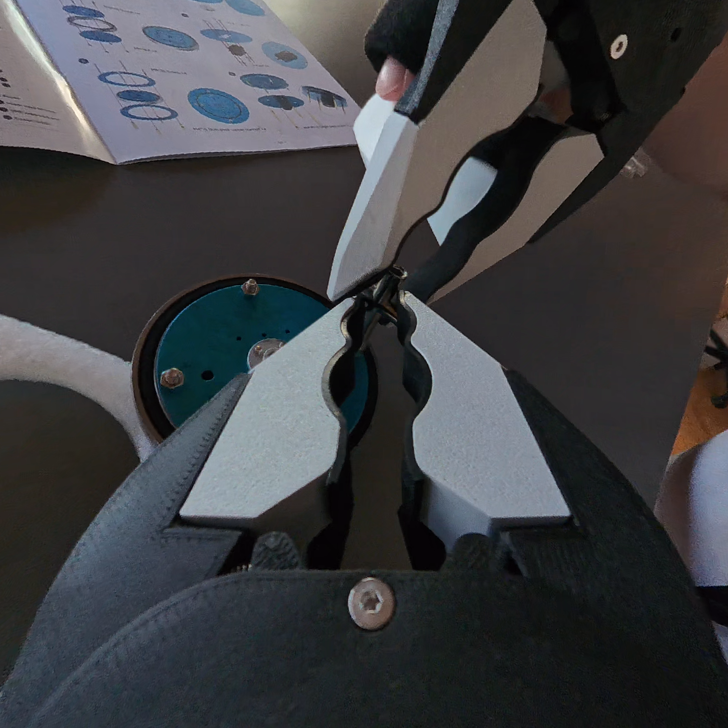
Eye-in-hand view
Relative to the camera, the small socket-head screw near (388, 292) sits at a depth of 5.3 inches.
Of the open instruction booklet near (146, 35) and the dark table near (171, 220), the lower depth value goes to the dark table.
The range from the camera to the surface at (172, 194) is 8.4 inches.
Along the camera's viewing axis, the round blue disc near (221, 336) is 6.0 inches out.
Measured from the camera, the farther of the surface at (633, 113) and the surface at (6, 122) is the surface at (6, 122).
